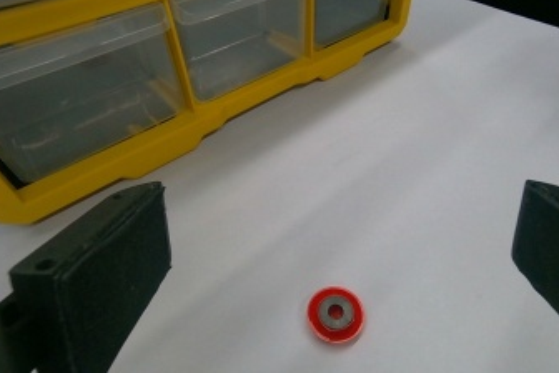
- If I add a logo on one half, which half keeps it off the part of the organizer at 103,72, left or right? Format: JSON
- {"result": "right"}
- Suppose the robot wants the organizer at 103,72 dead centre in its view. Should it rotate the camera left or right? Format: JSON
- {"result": "left"}
